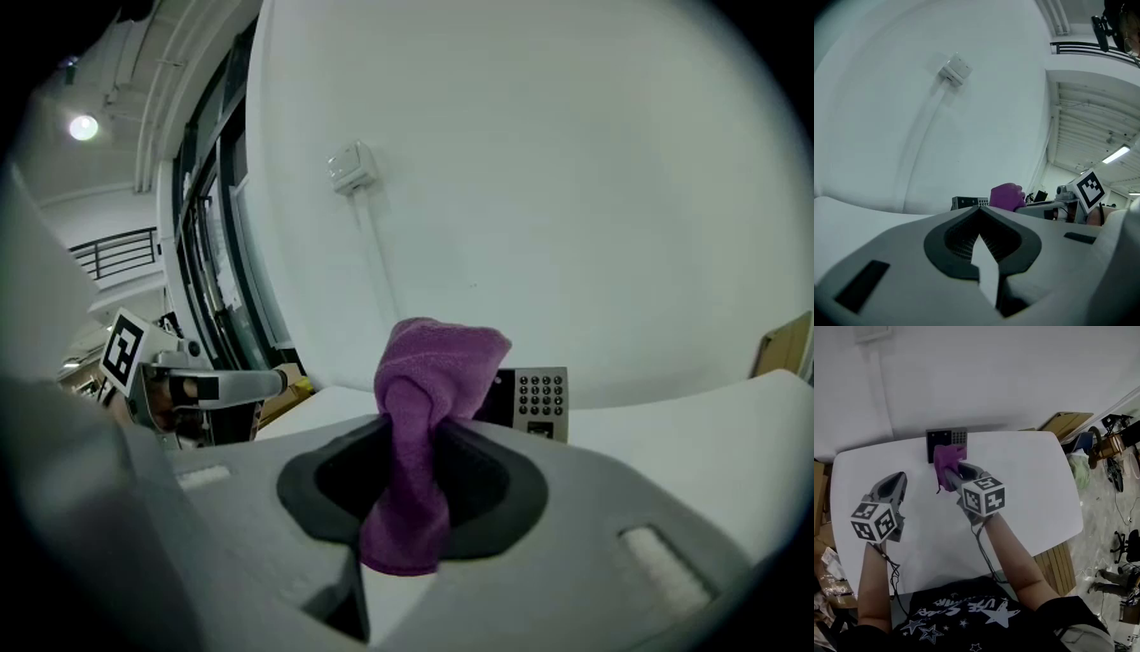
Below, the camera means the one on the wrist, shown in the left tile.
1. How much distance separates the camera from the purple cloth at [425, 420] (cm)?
About 9.4 centimeters.
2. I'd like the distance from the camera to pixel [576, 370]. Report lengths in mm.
About 295 millimeters.
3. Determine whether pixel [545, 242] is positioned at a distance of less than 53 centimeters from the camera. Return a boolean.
True
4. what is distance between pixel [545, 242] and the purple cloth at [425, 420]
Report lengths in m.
About 0.324 meters.
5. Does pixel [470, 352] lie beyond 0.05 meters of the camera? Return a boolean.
True
